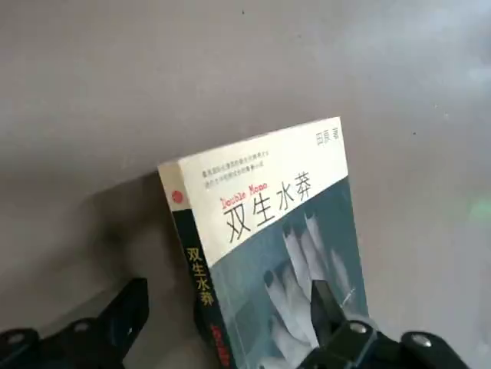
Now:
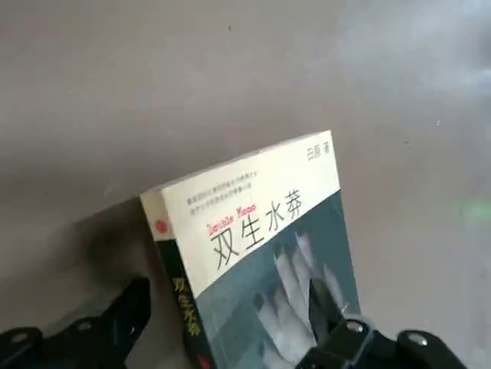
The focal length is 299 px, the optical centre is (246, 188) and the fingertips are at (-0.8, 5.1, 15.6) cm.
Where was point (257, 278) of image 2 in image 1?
[267, 255]
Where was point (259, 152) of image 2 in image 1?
[271, 133]
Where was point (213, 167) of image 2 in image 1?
[227, 144]
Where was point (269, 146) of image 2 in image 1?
[280, 129]
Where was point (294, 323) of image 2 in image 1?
[301, 302]
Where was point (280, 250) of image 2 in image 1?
[289, 229]
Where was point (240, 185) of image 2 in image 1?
[252, 163]
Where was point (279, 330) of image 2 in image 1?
[288, 308]
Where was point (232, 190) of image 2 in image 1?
[244, 167]
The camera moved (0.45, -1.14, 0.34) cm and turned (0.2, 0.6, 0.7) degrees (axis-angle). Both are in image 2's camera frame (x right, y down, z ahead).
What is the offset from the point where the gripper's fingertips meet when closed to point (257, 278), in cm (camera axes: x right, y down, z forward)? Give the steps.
Same point in image 1: (267, 255)
Lens distortion: small
Corrected for the turn = (267, 255) rotated by (-0.2, -0.6, -0.7) degrees = (265, 256)
Disparity in y = 256 - 278 = -22 px
Pixels from centre = 256 - 188 = 68 px
Depth = (focal length · move down - pixels from centre · move ahead) / disparity = (299 · (-1.14) - 68 · 0.34) / (-22) = (-340.86 - 23.12) / (-22) = -363.98 / (-22) = 16.5 cm
Right of the camera = (x - centre x) · depth / focal length = (257 - 246) · 16.5 / 299 = 0.6 cm
Down from the camera = (y - centre y) · depth / focal length = (278 - 188) · 16.5 / 299 = 5.0 cm
Offset = (right, down, depth) - fingertips = (0.6, 5.0, 16.5) - (-0.8, 5.1, 15.6) = (1.4, -0.1, 0.9) cm
Would closing now pinch that exact spot? maybe
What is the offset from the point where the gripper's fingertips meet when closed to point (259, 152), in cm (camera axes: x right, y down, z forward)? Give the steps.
Same point in image 1: (271, 133)
Lens distortion: small
Corrected for the turn = (271, 133) rotated by (-0.2, -0.6, -0.7) degrees = (267, 134)
Disparity in y = 134 - 152 = -18 px
Pixels from centre = 134 - 188 = -54 px
Depth = (focal length · move down - pixels from centre · move ahead) / disparity = (299 · (-1.14) - (-54) · 0.34) / (-18) = (-340.86 - (-18.36)) / (-18) = -322.5 / (-18) = 17.9 cm
Right of the camera = (x - centre x) · depth / focal length = (259 - 246) · 17.9 / 299 = 0.8 cm
Down from the camera = (y - centre y) · depth / focal length = (152 - 188) · 17.9 / 299 = -2.2 cm
Offset = (right, down, depth) - fingertips = (0.8, -2.2, 17.9) - (-0.8, 5.1, 15.6) = (1.6, -7.3, 2.3) cm
Would closing now pinch that exact spot? no
